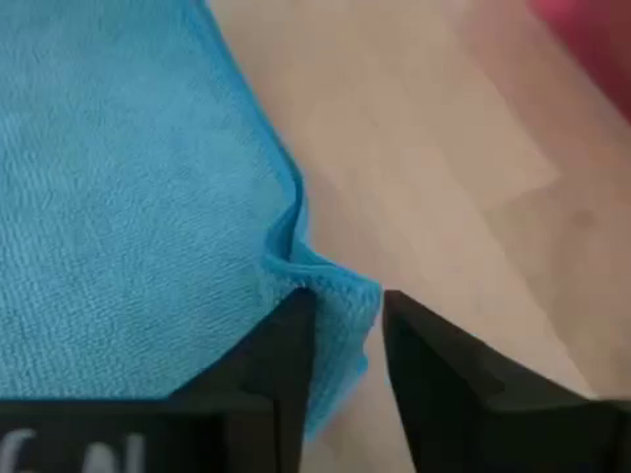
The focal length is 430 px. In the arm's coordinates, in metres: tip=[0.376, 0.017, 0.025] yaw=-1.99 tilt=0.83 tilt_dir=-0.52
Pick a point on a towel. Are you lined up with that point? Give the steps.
Towel: at (103, 250)
Where the gripper would land if lowered straight down: (358, 310)
Error right in the image ~ -0.079 m
Error up in the image ~ 0.026 m
Image right, in the arm's axes = (cos(yaw), sin(yaw)) = (cos(-1.99), sin(-1.99)) = (-0.407, -0.913)
Image up, in the arm's axes = (-sin(yaw), cos(yaw)) = (0.913, -0.407)
Move = error right * image right + error up * image up = -0.079 * (-0.407, -0.913) + 0.026 * (0.913, -0.407) = (0.056, 0.062) m
Target = tip + move = (0.376, 0.017) + (0.056, 0.062) = (0.432, 0.079) m
Distance to move = sqrt(0.056**2 + 0.062**2) = 0.084 m
Lined up (within 0.02 m)? 0.084 >= 0.02, so no
